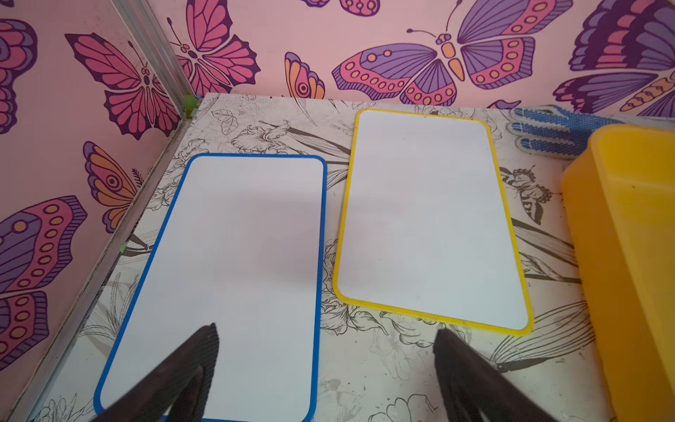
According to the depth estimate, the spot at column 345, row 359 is 23.7 centimetres from the camera.
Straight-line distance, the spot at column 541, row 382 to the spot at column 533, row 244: 13.9 centimetres.
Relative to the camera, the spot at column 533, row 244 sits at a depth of 28.9 centimetres.
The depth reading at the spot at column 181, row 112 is 46.3 centimetres.
